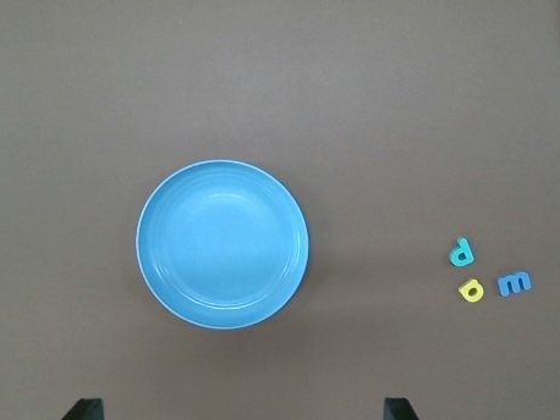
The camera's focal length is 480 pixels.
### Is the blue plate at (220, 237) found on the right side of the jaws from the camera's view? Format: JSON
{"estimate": false}

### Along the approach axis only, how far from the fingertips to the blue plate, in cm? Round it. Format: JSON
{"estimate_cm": 40}

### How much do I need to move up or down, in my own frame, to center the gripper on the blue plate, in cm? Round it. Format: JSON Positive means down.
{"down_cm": -2}

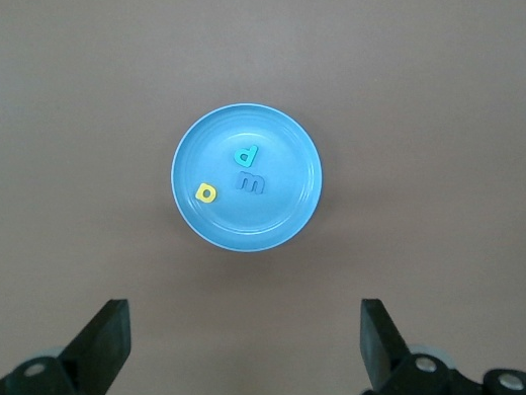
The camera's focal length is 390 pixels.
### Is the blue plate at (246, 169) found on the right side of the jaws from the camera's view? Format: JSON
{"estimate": false}

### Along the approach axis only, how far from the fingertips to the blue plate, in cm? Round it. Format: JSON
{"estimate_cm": 37}

